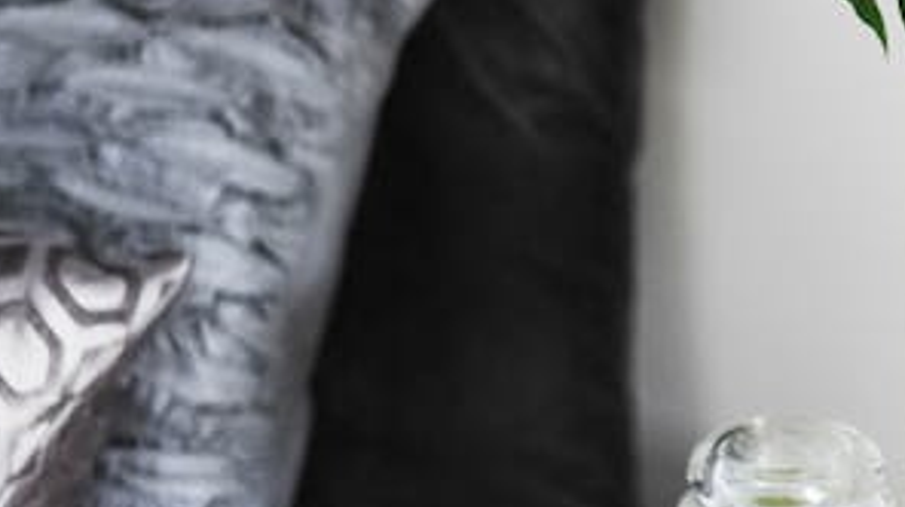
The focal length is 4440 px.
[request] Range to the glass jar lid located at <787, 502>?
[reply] 1.84 meters
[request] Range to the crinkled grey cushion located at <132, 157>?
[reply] 2.18 meters
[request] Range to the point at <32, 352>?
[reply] 2.01 meters
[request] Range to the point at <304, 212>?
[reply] 2.20 meters
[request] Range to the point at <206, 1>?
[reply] 2.21 meters
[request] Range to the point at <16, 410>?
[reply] 2.01 meters
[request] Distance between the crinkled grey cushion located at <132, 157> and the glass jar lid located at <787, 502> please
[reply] 0.48 meters
